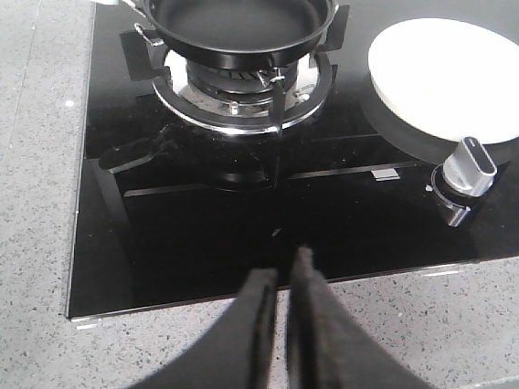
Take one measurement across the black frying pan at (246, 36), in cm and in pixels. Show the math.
Physical span ≈ 12.8 cm
Edges: (159, 35), (321, 35)
Span in pixels = 321 - 159 = 162 px
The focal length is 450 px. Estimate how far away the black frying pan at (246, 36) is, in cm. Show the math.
Depth = focal length * physical span / span in pixels = 450 * 12.8 / 162 = 35.6 cm
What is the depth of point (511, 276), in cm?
34.2
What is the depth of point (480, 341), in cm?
31.0
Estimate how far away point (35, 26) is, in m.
0.482
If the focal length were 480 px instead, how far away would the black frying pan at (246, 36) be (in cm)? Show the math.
Depth = focal length * physical span / span in pixels = 480 * 12.8 / 162 = 37.9 cm
